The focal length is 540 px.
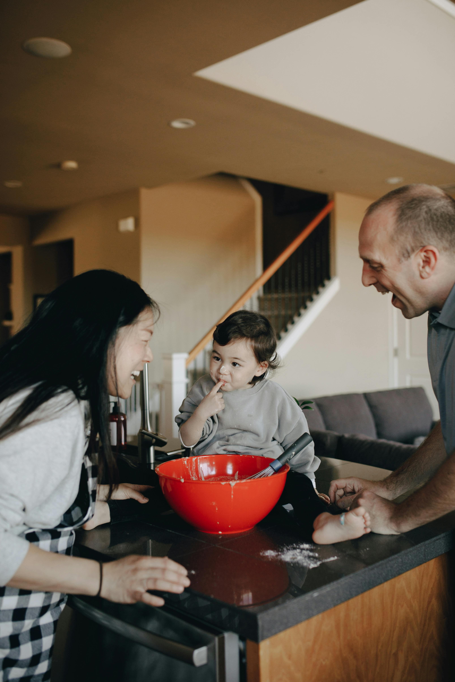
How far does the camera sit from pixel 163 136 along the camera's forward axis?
153 inches

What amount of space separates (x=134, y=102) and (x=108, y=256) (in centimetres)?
314

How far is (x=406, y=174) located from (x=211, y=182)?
241 cm

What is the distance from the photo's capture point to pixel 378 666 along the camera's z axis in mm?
1083

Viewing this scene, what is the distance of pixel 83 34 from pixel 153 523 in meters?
2.23

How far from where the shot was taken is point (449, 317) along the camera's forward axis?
3.85 feet

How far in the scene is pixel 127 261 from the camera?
5984mm

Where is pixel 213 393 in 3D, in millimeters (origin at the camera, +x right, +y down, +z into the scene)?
(-39, 141, 1442)

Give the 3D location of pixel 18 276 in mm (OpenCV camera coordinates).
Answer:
(-2899, -891, 7438)

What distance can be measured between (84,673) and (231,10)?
2.42 m

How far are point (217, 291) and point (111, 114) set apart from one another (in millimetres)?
3469

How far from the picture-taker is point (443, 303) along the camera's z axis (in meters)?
1.23

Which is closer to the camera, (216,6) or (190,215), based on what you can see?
(216,6)

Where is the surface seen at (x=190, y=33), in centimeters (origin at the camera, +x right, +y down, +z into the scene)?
(-17, -140, 245)

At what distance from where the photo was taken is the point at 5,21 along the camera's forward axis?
2.32 m

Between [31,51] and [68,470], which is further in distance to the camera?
[31,51]

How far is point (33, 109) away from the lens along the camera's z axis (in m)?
3.31

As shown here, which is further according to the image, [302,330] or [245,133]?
[302,330]

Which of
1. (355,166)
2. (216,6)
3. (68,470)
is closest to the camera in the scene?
(68,470)

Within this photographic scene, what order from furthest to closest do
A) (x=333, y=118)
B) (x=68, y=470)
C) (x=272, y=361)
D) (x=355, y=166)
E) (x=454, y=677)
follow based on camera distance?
1. (x=355, y=166)
2. (x=333, y=118)
3. (x=272, y=361)
4. (x=454, y=677)
5. (x=68, y=470)

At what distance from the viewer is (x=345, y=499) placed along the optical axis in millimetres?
1312

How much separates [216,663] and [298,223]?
7.52 meters

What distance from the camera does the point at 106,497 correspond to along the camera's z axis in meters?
1.24
